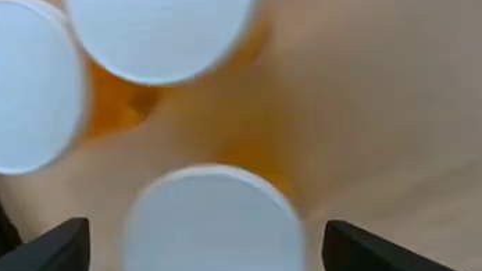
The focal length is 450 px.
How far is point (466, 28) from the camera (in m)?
0.143
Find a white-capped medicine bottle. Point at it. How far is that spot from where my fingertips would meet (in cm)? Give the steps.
Where the fingertips would meet: at (216, 242), depth: about 11.0 cm
White-capped medicine bottle: at (213, 255), depth: about 10.5 cm
Forward = object depth - fingertip depth = 10.5 - 11.0 = -0.5 cm
Right of the fingertips: about -0.1 cm
Down from the fingertips: about 0.2 cm
Distance = sqrt(forward^2 + right^2 + down^2) = sqrt((-0.5)^2 + (-0.1)^2 + 0.2^2) = 0.5 cm
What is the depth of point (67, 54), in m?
0.109
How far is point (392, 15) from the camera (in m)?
0.148
